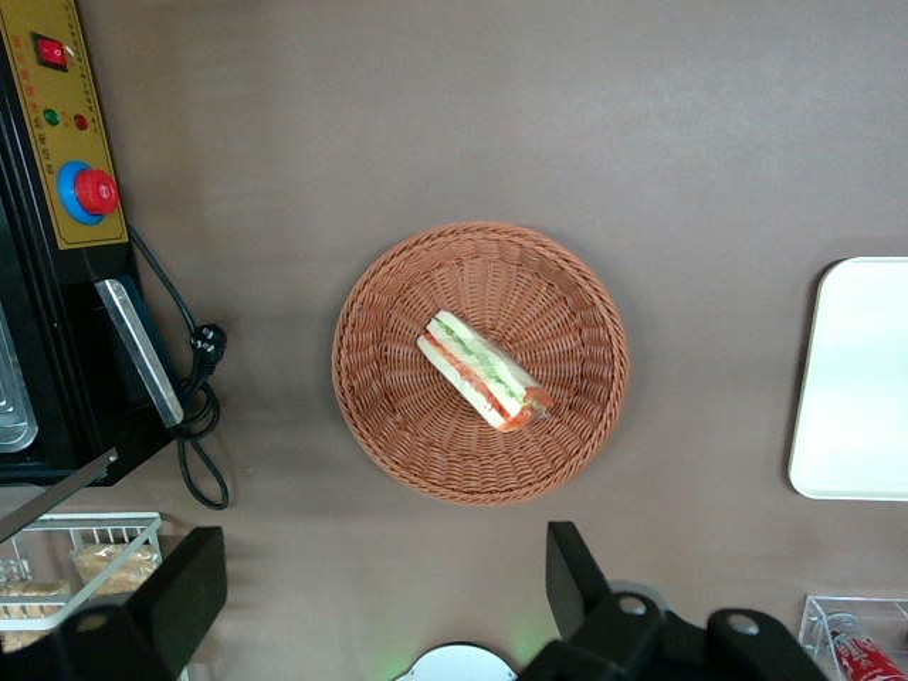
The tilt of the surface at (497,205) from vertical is 90°.
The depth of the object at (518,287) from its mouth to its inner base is 43 millimetres.
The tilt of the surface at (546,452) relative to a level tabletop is 53°.
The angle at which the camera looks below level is 75°.
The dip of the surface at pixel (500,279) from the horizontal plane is 1°.
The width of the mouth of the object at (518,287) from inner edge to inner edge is 274 millimetres.
